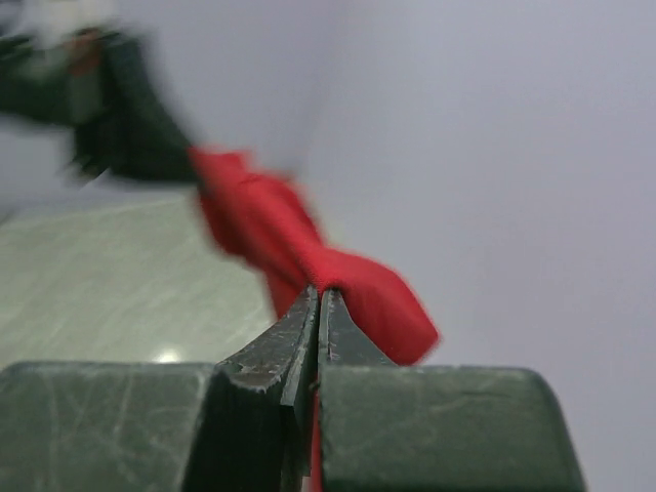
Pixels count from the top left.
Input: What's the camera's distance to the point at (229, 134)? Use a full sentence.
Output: The range from the camera to the point at (229, 134) is 0.890 m.
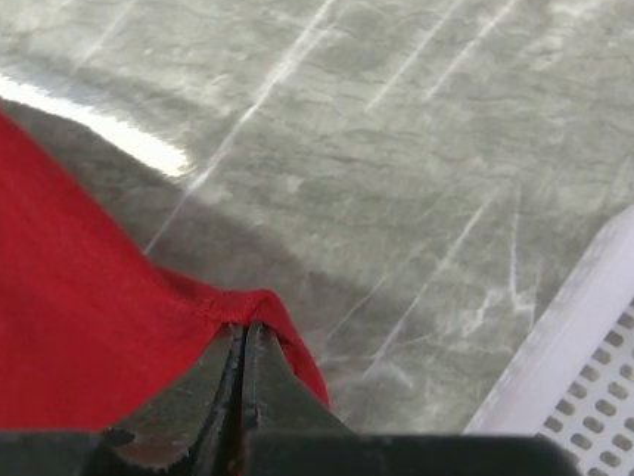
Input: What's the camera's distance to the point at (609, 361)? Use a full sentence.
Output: The range from the camera to the point at (609, 361) is 0.276 m.
